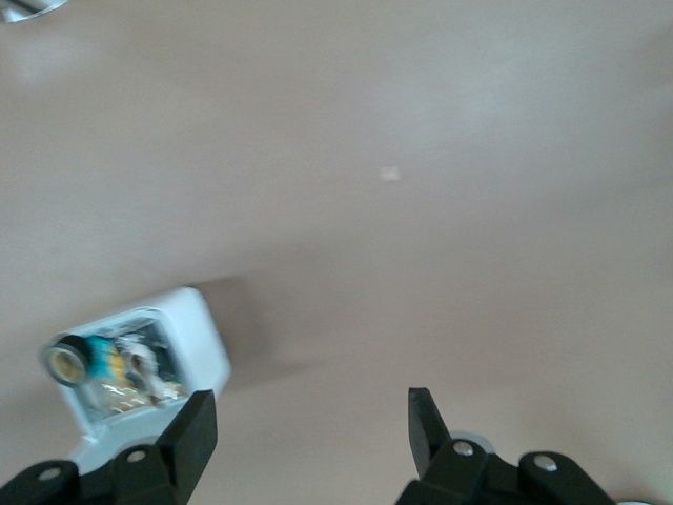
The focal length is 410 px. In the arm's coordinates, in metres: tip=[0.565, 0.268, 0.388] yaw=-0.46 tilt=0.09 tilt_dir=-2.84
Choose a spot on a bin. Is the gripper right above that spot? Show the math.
Bin: pixel (200, 337)
Spot straight below the gripper: (347, 247)
Offset right in the picture ≈ -0.182 m
Offset up in the picture ≈ -0.103 m
Picture right, in the arm's axes = (cos(yaw), sin(yaw)) = (cos(-0.46), sin(-0.46)) = (0.896, -0.444)
Picture up, in the arm's axes = (-sin(yaw), cos(yaw)) = (0.444, 0.896)
Move = offset right × picture right + offset up × picture up = -0.182 × (0.896, -0.444) + (-0.103) × (0.444, 0.896) = (-0.209, -0.011) m
Target = tip + move = (0.565, 0.268) + (-0.209, -0.011) = (0.356, 0.257) m
Distance to move = √((-0.209)² + (-0.011)²) = 0.209 m
Lined up (within 0.02 m)? 0.209 ≥ 0.02, so no
